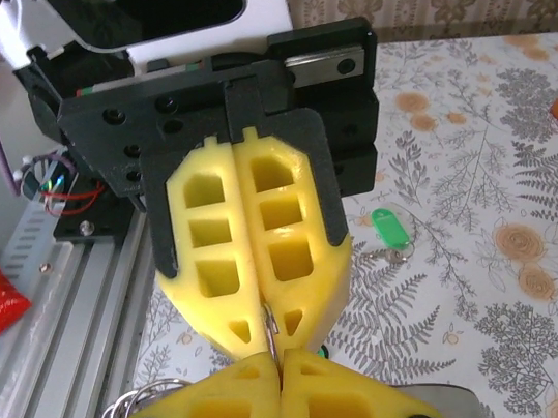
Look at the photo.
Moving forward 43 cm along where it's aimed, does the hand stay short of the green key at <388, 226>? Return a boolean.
false

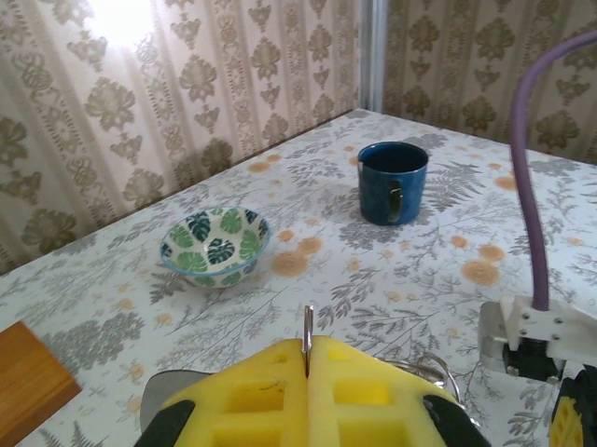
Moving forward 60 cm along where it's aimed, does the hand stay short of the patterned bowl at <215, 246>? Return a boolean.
false

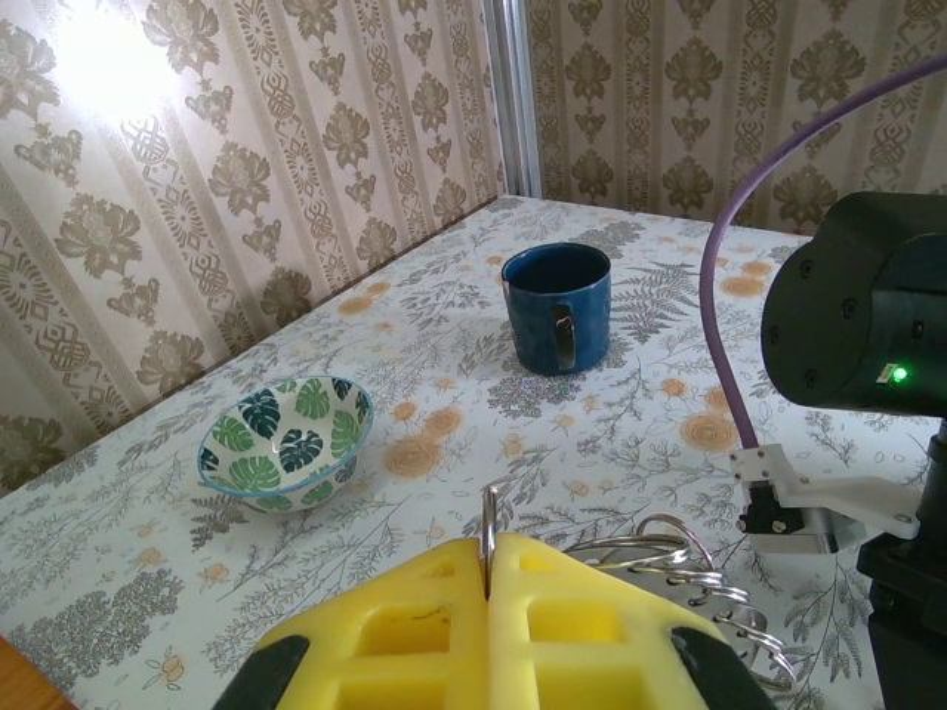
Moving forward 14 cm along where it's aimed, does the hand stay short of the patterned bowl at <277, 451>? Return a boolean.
true

